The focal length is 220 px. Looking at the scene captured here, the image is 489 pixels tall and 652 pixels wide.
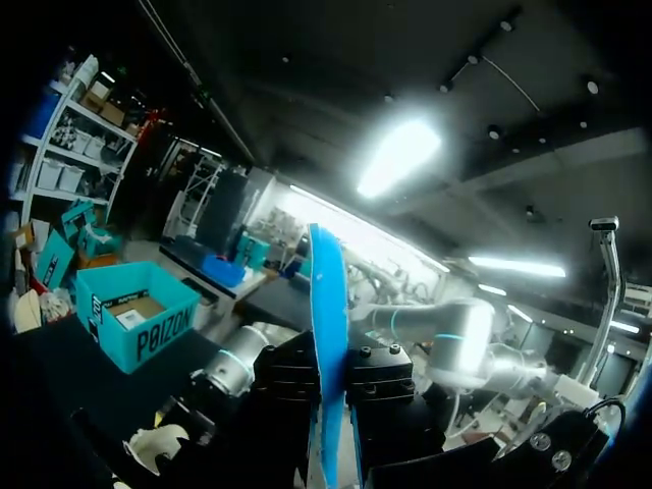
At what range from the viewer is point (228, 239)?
1748mm

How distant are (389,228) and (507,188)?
312.5 centimetres

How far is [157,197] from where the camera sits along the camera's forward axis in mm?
3334

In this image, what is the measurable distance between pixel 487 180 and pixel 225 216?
9.367 feet

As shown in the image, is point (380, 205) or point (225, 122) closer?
point (225, 122)

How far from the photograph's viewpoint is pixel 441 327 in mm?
368

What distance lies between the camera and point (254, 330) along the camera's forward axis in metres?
0.511

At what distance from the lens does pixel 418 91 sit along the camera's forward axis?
165.8 cm

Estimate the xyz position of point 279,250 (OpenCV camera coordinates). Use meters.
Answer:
(-1.348, -0.033, 5.399)

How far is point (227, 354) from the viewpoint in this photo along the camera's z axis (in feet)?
1.375

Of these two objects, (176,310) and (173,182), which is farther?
(173,182)

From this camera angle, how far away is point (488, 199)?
102.04 inches

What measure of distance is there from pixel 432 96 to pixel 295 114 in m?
2.286

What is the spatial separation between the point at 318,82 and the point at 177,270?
2.661 m

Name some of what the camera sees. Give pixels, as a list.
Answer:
- insole (328,337)

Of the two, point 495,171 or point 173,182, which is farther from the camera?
point 173,182

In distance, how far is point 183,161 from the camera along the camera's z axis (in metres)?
3.715

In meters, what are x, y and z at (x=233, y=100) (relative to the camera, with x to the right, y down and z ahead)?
(-1.795, -2.750, 2.898)
